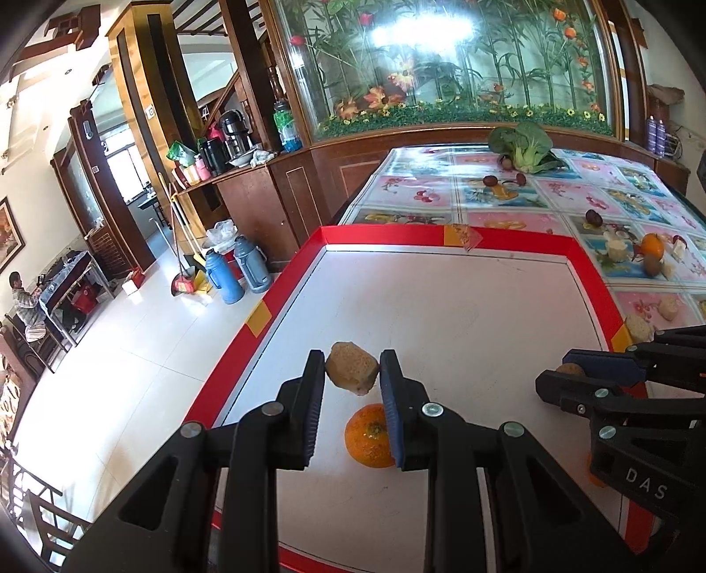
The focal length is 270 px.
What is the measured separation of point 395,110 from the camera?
1128 millimetres

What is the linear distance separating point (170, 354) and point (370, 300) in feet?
5.481

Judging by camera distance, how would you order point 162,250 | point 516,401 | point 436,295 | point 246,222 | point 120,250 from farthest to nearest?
1. point 162,250
2. point 120,250
3. point 246,222
4. point 436,295
5. point 516,401

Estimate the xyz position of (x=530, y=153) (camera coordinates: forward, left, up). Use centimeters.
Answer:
(36.5, -32.6, 25.0)

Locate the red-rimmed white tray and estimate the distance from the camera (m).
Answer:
[446,235], 0.235 m

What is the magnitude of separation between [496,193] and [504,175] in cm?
9.9

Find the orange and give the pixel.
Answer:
(368, 440)

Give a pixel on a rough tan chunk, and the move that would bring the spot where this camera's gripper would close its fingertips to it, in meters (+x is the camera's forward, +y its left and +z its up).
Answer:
(351, 373), offset (-0.017, -0.001, -0.001)

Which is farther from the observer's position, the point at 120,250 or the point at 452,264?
the point at 120,250

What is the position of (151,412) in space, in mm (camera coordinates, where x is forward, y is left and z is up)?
(1047, 1059, -650)

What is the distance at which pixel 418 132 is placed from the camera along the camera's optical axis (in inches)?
43.68

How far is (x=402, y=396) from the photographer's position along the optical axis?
0.087 m

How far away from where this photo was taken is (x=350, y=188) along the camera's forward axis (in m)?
1.424

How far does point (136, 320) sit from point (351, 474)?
2.533 m

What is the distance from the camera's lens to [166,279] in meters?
2.264

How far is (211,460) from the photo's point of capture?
0.063 m

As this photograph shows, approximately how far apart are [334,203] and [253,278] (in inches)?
26.11

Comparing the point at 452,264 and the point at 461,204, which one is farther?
the point at 461,204

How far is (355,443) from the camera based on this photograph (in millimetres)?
107

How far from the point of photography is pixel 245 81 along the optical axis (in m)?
1.094
